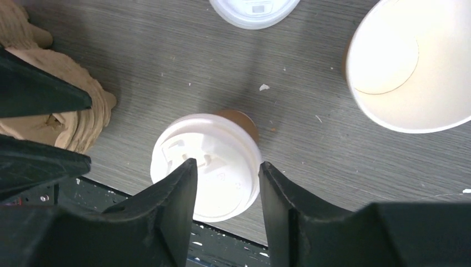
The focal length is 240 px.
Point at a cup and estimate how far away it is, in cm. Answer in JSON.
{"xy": [213, 138], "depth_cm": 16.5}
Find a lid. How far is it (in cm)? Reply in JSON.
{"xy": [250, 14], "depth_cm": 20.8}
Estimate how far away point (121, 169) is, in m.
0.327
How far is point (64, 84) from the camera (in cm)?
16.7
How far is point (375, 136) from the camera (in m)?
0.241
